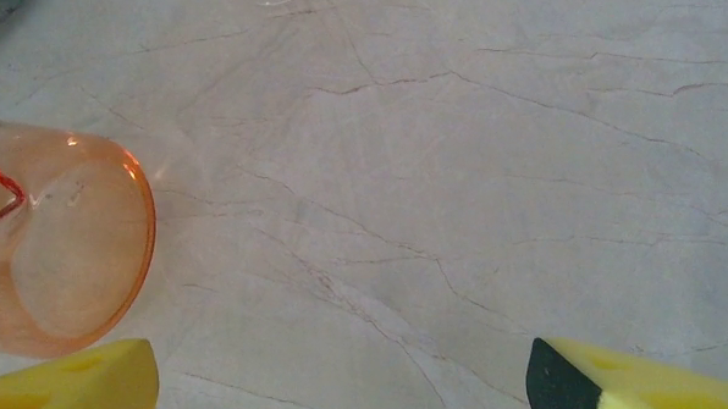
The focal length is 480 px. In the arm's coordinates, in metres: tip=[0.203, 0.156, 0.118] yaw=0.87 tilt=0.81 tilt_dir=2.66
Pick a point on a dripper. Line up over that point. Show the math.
Dripper: pixel (61, 267)
Where the gripper would land: (403, 354)
Error right in the image: about -0.171 m
Error up in the image: about 0.041 m
Image right, in the arm's axes = (cos(yaw), sin(yaw)) = (cos(0.87), sin(0.87)) = (0.645, 0.764)
Image up, in the arm's axes = (-sin(yaw), cos(yaw)) = (-0.764, 0.645)
Move = error right * image right + error up * image up = -0.171 * (0.645, 0.764) + 0.041 * (-0.764, 0.645) = (-0.142, -0.104) m
New position = tip + move = (0.203, 0.156) + (-0.142, -0.104) = (0.061, 0.052) m
Length of the move = sqrt((-0.142)^2 + (-0.104)^2) = 0.176 m
Already lined up (within 0.02 m)? 0.176 >= 0.02, so no
